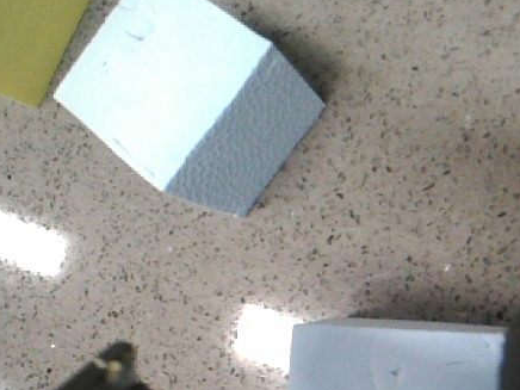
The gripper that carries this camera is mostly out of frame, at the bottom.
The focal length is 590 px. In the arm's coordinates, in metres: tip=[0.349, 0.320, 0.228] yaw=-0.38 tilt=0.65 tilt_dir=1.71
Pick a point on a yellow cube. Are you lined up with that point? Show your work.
Yellow cube: at (6, 16)
Where the gripper would land if lowered vertically: (383, 368)
Offset right in the picture ≈ -0.161 m
Offset up in the picture ≈ 0.146 m
Picture right, in the arm's axes = (cos(yaw), sin(yaw)) = (cos(-0.38), sin(-0.38)) = (0.929, -0.371)
Picture up, in the arm's axes = (-sin(yaw), cos(yaw)) = (0.371, 0.929)
Move = offset right · picture right + offset up · picture up = -0.161 · (0.929, -0.371) + 0.146 · (0.371, 0.929) = (-0.095, 0.195) m
New position = tip + move = (0.349, 0.320) + (-0.095, 0.195) = (0.254, 0.515) m
Length of the move = √((-0.095)² + 0.195²) = 0.217 m
Lined up (within 0.02 m)? 0.217 ≥ 0.02, so no
